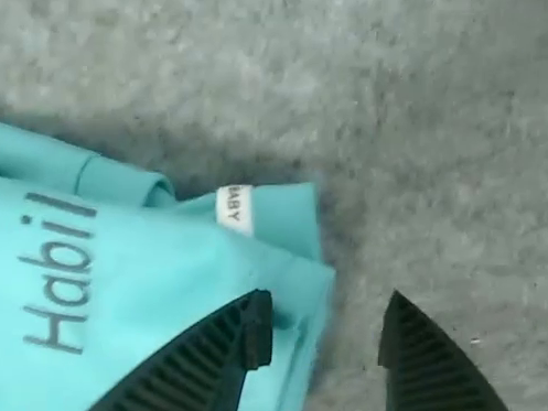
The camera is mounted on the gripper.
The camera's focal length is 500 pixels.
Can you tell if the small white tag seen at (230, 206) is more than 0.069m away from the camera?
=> yes
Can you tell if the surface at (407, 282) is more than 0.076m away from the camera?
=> yes
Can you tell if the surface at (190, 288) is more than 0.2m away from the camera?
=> no
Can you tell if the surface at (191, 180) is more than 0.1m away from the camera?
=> yes
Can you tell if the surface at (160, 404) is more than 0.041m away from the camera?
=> yes
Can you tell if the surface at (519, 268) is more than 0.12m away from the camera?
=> yes
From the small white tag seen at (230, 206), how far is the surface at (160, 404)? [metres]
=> roughly 0.065m
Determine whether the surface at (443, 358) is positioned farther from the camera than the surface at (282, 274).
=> no
